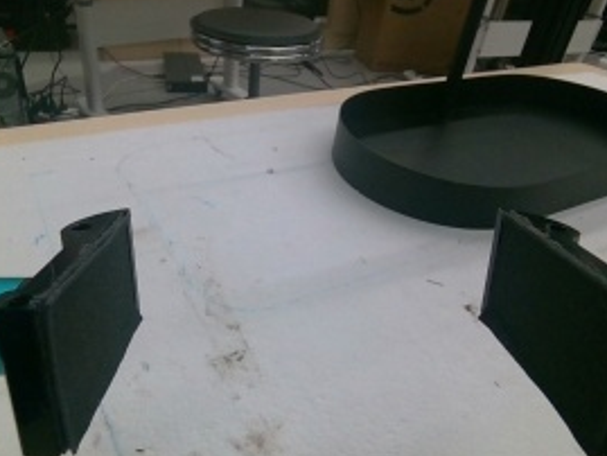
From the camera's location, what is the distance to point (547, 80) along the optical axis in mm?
482

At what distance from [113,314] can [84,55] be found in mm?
1795

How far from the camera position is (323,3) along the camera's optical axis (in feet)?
9.26

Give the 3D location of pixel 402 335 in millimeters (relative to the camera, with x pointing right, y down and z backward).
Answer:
(44, 49, -225)

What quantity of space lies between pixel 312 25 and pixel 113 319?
47.64 inches

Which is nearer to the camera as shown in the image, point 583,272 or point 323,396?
point 583,272

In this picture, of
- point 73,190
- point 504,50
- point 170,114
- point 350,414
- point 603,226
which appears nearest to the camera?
point 350,414

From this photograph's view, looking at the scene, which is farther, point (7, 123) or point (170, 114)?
point (7, 123)

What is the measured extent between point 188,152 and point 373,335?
0.20m

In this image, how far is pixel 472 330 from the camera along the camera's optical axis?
0.766ft

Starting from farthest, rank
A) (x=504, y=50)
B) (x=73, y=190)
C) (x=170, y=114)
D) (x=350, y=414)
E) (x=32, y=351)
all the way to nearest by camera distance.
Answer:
(x=504, y=50)
(x=170, y=114)
(x=73, y=190)
(x=350, y=414)
(x=32, y=351)

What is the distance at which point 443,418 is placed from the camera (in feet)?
0.63

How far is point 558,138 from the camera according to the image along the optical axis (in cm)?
44.4

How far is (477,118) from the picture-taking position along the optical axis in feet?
1.50

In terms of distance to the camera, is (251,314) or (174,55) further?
(174,55)

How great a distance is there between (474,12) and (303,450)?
35.7 centimetres

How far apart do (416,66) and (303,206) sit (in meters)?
2.64

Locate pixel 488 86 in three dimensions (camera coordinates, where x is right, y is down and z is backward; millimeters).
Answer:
(169, -130, -464)

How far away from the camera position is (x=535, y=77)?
0.48 m

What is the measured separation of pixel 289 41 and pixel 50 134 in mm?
838

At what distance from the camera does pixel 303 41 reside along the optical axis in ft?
3.66

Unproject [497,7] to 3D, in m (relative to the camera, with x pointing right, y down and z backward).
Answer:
(0.901, -1.029, -2.363)

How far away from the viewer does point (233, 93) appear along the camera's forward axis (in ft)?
6.73
